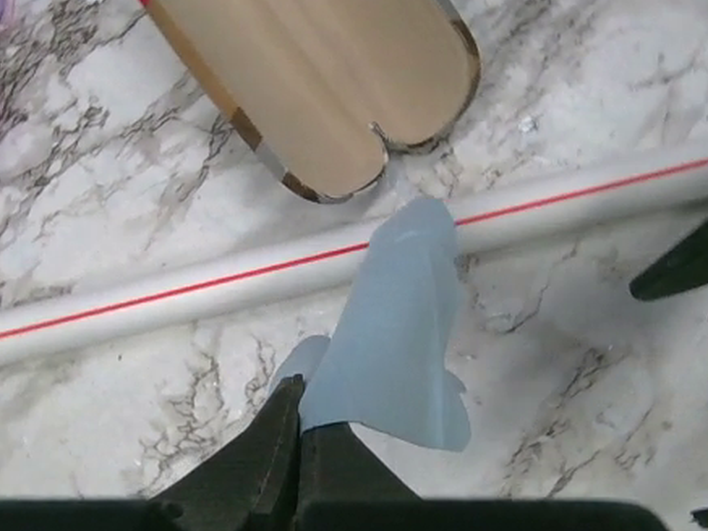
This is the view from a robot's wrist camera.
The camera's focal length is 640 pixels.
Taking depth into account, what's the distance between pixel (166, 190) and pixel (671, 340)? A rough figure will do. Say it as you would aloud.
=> Twenty-four centimetres
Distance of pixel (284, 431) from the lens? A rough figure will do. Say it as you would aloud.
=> Ten centimetres
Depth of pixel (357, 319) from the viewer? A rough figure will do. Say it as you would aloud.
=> Sixteen centimetres
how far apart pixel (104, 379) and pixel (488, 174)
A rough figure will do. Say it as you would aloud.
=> Twenty-one centimetres
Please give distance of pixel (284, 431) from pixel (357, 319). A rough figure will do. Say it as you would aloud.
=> Six centimetres
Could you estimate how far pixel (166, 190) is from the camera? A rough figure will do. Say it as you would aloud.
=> Thirty centimetres
